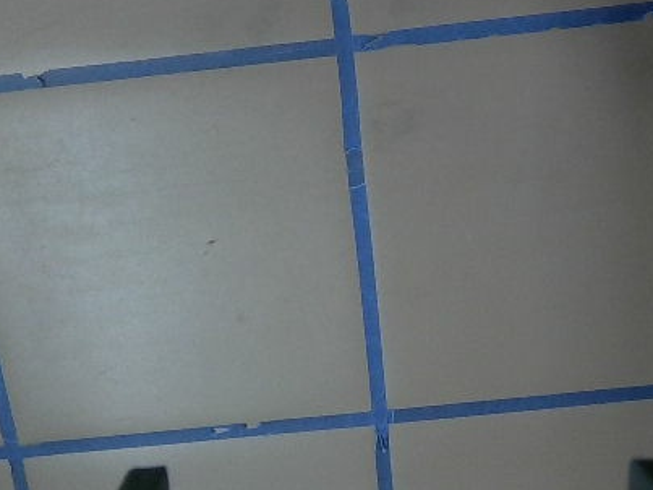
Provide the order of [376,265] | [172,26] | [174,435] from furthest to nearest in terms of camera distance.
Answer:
1. [174,435]
2. [376,265]
3. [172,26]

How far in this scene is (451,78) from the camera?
43.5cm

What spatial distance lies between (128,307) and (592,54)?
0.32 meters

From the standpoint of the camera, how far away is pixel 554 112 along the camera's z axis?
43.9 cm

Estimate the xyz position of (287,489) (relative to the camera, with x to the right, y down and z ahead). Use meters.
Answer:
(-0.026, 0.163, 0.513)

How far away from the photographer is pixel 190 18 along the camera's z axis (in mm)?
430

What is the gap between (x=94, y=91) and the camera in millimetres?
443

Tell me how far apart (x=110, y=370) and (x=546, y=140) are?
0.31 meters

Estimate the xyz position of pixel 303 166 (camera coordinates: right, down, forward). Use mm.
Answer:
(-14, -47, 452)

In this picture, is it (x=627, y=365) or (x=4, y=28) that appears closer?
(x=4, y=28)

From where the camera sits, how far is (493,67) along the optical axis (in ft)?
1.42

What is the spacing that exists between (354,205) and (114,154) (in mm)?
147

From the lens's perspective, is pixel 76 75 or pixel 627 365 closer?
pixel 76 75

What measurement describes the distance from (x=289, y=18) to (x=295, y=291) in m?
0.17

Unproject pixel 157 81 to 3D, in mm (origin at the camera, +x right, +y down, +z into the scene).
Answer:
(-99, -96, 440)

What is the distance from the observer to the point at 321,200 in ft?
1.50

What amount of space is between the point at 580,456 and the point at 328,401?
17.1cm

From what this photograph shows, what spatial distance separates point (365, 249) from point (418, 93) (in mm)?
100

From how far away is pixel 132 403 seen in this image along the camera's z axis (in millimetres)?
498

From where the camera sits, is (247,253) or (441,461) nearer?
(247,253)

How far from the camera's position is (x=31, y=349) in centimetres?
48.9

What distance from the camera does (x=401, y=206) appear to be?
1.500 feet

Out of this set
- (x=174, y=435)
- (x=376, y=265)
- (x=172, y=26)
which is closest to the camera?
(x=172, y=26)
